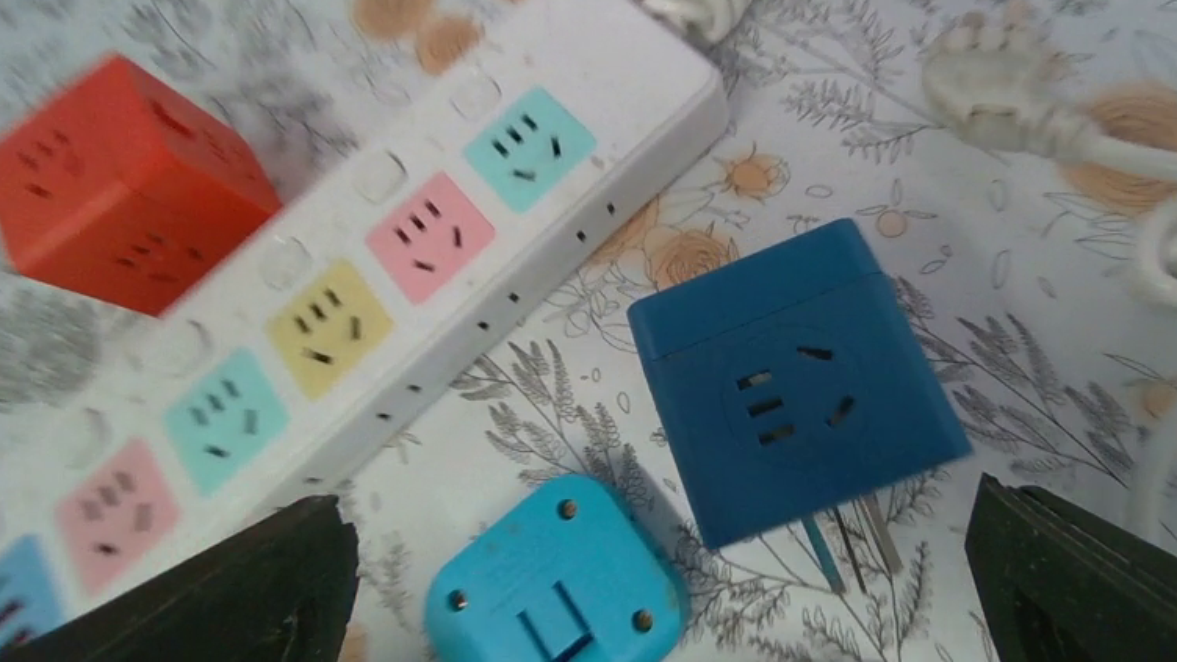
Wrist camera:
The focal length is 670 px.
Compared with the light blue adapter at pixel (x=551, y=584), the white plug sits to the right in the photo.
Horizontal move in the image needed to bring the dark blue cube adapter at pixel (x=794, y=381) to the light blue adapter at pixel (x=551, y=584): left.
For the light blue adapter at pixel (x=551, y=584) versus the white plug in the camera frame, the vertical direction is down.
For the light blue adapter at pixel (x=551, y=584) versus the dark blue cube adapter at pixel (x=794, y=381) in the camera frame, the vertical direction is down.
